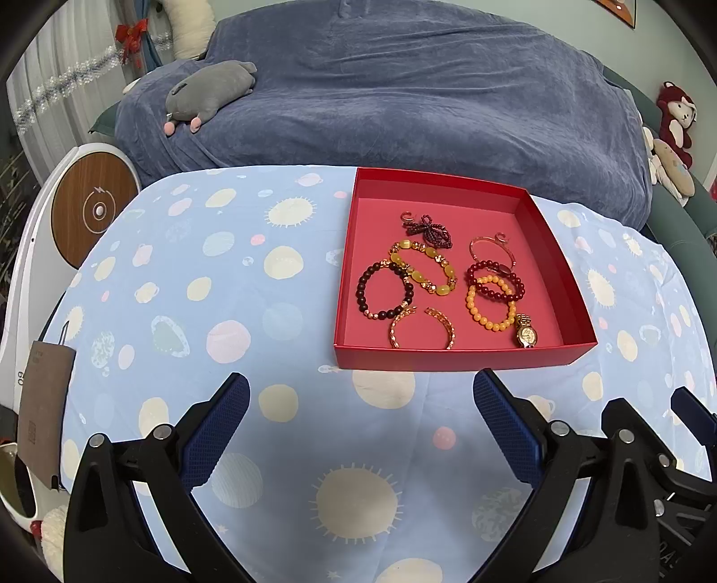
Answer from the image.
how far away is point column 529, row 234 from the camera in this shot
317 mm
how far away is point column 257, row 86 from the camera in this shot
941 mm
how far away is point column 287, row 427 from the camera in this shot
197 mm
how far away is point column 320, row 73 from the camera in this shot
891 mm
how far away is point column 580, row 279 from the camera in this shot
287 mm
how far away is point column 397, row 157 from the camera in this shot
748 mm
